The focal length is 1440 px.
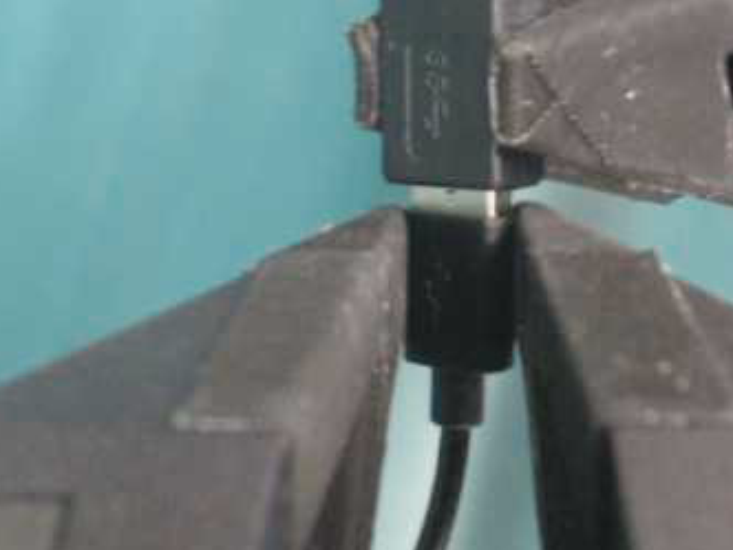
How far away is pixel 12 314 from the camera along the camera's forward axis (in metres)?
0.30

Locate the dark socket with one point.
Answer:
(438, 78)

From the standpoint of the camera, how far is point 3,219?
284mm

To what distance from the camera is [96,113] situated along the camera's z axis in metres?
0.29

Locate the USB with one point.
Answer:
(460, 288)

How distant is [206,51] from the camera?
0.31 meters

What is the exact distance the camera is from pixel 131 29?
288mm

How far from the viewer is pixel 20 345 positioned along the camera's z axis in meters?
0.30
